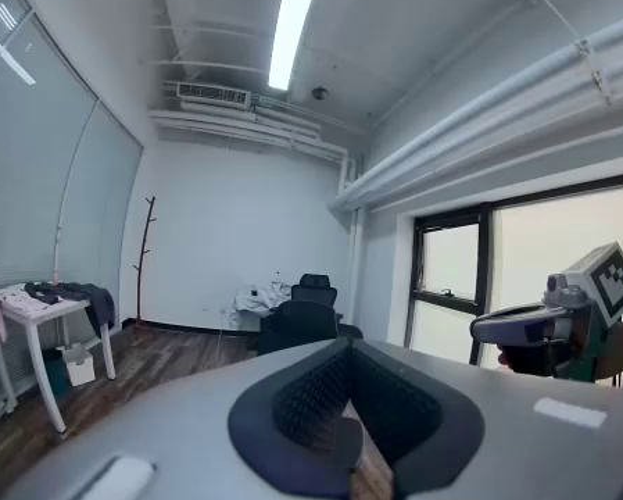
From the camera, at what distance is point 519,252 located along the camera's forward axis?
1.114 metres

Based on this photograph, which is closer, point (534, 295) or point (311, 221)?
point (534, 295)

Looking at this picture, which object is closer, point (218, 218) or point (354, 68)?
point (354, 68)

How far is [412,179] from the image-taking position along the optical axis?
164.5 cm

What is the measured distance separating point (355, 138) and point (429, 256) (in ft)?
7.121

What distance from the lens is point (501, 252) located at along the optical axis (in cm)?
127.0

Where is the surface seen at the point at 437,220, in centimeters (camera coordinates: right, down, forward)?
(132.6, -31.2, 194.0)

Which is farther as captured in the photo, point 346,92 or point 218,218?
point 218,218

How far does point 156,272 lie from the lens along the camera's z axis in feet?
8.653

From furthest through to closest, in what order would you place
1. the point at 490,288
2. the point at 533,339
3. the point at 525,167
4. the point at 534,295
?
the point at 490,288
the point at 534,295
the point at 525,167
the point at 533,339

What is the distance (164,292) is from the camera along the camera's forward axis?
267.3 centimetres

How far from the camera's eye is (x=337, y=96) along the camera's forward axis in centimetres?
233.9

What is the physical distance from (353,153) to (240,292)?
254.2 centimetres

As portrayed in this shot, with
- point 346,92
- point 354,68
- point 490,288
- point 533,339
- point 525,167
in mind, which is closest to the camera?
point 533,339

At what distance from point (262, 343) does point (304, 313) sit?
276 millimetres

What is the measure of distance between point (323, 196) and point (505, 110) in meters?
2.661

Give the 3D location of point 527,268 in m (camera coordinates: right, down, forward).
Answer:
(1.550, 0.163, 1.036)

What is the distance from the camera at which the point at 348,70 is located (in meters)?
1.872

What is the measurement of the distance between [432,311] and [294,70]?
3154 mm

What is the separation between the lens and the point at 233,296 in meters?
2.882

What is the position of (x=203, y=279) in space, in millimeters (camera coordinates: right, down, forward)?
(-1493, 414, 2802)

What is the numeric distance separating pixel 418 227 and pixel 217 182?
9.069 feet

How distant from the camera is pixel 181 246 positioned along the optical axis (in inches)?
107.67
